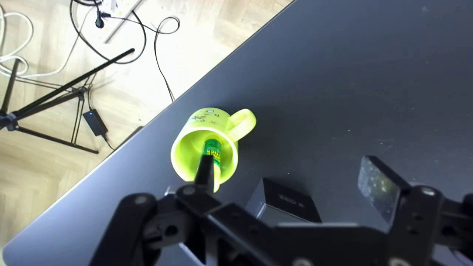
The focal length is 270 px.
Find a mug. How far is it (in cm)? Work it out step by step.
Pixel: (211, 126)
Endpoints: (182, 129), (237, 154)
Size in pixels = √((237 - 182)² + (154 - 129)²) = 60 px
Physical size ≈ 7.7 cm
Depth = focal length × physical size / size in pixels = 270 × 7.7 / 60 = 34.6 cm
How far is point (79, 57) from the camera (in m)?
1.141
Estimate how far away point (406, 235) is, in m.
0.083
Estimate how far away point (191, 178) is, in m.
0.365
